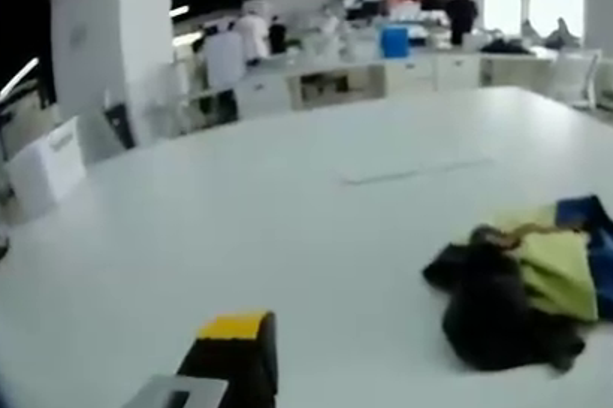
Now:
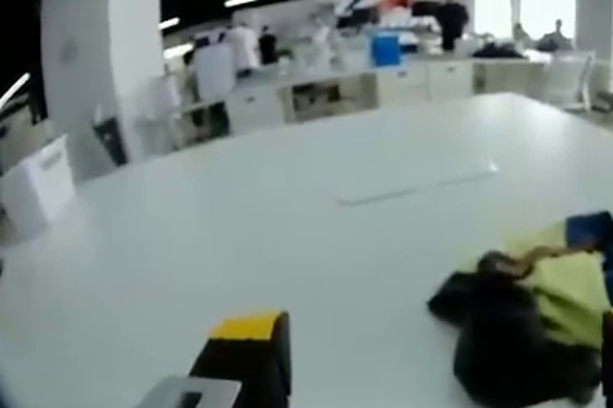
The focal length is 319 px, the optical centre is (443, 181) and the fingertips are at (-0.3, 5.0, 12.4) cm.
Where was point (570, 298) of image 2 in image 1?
[555, 270]
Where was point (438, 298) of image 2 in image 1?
[432, 267]
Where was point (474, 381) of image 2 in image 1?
[461, 343]
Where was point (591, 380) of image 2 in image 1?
[570, 348]
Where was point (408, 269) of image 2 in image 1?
[406, 242]
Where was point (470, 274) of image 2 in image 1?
[462, 246]
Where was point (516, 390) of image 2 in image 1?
[501, 354]
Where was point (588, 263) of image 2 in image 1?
[574, 241]
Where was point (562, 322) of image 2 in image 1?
[546, 291]
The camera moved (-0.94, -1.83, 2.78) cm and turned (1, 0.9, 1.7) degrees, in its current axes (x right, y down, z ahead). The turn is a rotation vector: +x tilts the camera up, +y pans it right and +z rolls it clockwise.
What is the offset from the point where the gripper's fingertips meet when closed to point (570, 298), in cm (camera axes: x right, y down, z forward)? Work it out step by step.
Match in image 1: (555, 270)
Lens distortion: too large to triangulate
Depth ≈ 25.6 cm
Right of the camera ≈ 11.4 cm
Down from the camera ≈ 10.5 cm
From the fingertips = (right, down, depth) − fingertips = (11.4, 10.5, 25.6) − (-0.3, 5.0, 12.4) = (11.7, 5.5, 13.2) cm
Between the fingers? no
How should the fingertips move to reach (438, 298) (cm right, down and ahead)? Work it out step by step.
Match in image 1: (432, 267)
Lens distortion: too large to triangulate
Depth ≈ 30.6 cm
Right of the camera ≈ -0.5 cm
Down from the camera ≈ 11.8 cm
From the fingertips = (right, down, depth) − fingertips = (-0.5, 11.8, 30.6) − (-0.3, 5.0, 12.4) = (-0.2, 6.8, 18.2) cm
Between the fingers? no
